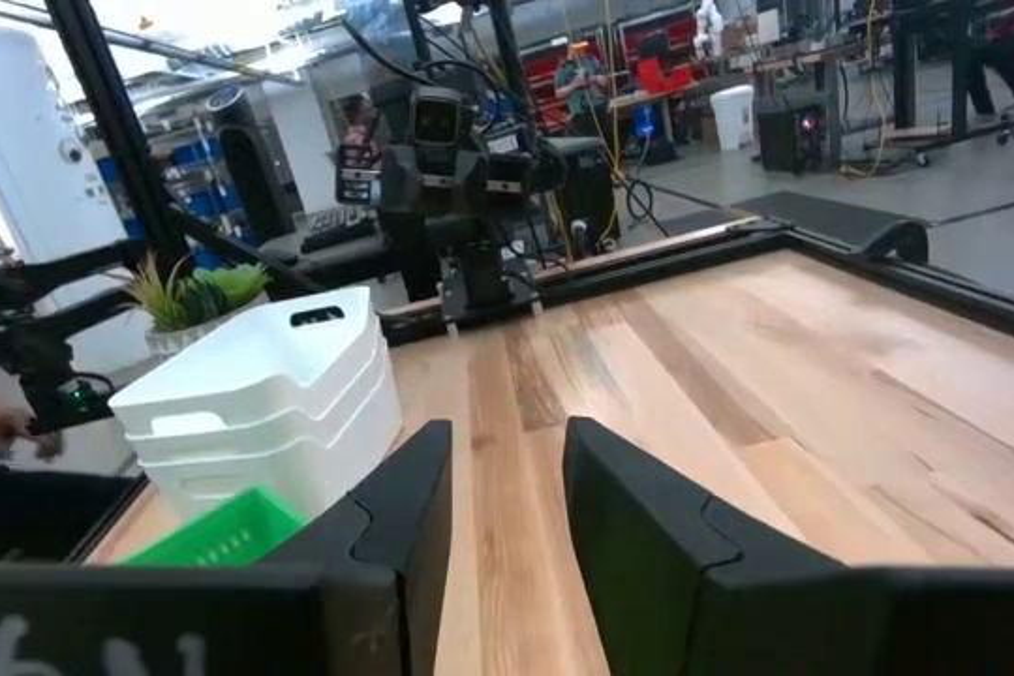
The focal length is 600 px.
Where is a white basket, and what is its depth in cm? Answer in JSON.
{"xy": [308, 470], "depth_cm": 43.2}
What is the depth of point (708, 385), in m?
0.490
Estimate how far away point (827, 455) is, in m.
0.375
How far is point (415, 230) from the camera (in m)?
1.194
